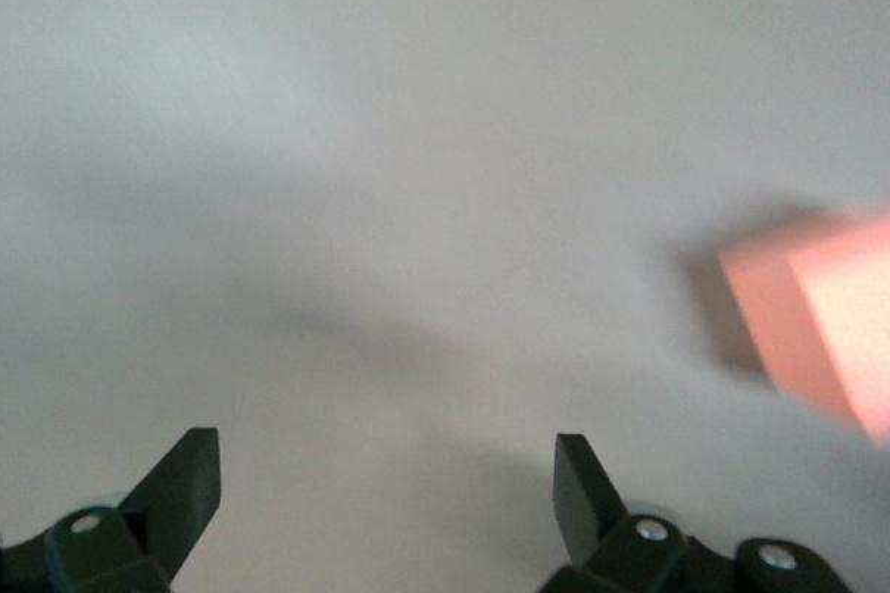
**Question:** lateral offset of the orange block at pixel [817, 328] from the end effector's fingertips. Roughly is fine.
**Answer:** I'd say 145mm right.

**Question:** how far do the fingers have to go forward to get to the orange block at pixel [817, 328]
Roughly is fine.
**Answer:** 32mm ahead.

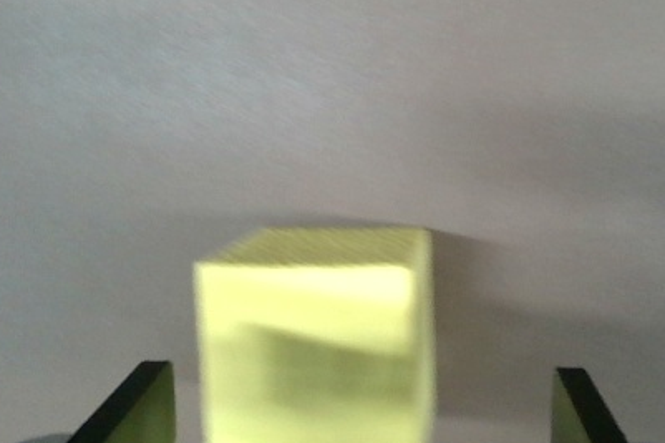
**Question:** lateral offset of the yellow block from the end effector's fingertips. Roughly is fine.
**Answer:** I'd say 13mm left.

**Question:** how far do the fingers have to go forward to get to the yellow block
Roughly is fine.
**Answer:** 8mm ahead.

